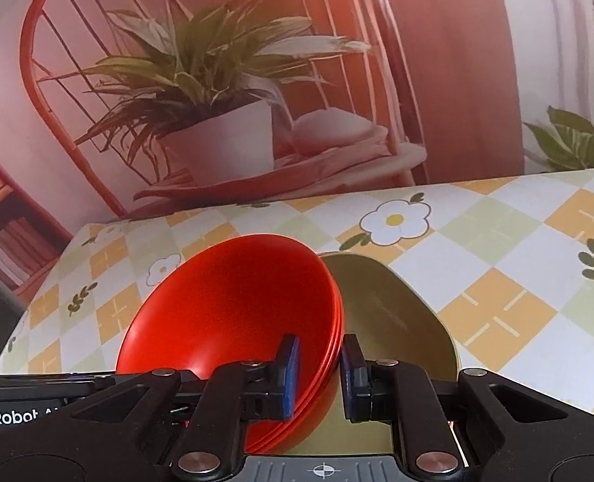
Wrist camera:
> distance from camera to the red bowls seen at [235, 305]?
0.195 m
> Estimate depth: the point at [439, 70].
0.358 m
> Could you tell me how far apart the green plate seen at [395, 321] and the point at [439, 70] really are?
0.275 m
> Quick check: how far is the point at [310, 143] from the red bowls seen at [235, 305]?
0.288 m
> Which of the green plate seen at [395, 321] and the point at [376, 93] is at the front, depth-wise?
The green plate seen at [395, 321]
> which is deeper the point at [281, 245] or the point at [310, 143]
The point at [310, 143]
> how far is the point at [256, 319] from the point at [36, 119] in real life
0.424 m
